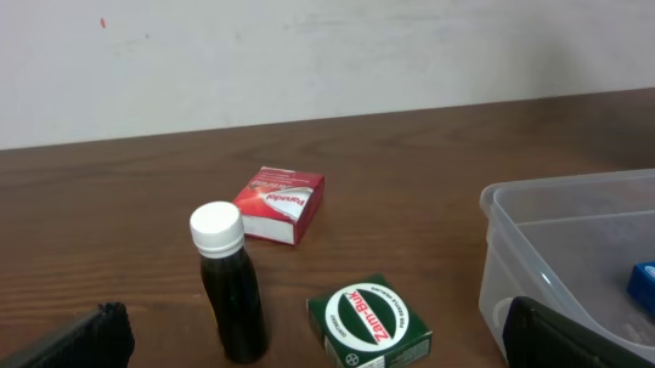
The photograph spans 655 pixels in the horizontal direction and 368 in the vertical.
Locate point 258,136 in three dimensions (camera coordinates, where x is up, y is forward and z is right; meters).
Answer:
(0.070, 0.578, -0.102)

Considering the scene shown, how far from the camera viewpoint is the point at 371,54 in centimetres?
56.9

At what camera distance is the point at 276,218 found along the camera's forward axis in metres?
0.356

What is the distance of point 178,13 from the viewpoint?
1.676ft

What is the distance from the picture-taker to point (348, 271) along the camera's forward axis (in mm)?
339

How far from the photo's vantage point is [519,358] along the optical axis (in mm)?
91

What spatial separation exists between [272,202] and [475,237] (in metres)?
0.191

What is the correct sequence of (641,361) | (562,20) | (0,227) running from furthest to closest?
(562,20), (0,227), (641,361)

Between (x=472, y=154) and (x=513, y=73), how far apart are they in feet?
0.645

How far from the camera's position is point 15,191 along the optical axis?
475mm

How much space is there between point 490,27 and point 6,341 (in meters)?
0.649

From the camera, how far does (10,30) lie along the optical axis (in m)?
0.496

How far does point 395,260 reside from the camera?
0.349m

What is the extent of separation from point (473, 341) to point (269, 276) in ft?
0.542

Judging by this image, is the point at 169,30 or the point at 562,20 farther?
the point at 562,20

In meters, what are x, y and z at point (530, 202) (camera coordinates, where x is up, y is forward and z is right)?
(-0.012, 0.263, 0.132)

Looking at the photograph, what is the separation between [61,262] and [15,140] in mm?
344

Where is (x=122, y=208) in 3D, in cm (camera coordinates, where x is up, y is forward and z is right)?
(-2.7, 43.4, -23.2)

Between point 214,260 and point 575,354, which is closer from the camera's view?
point 575,354

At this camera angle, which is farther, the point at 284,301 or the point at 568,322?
the point at 284,301

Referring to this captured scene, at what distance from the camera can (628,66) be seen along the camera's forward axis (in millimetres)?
624

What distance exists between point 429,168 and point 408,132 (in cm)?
10.0

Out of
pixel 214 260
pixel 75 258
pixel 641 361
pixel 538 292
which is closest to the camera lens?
pixel 641 361
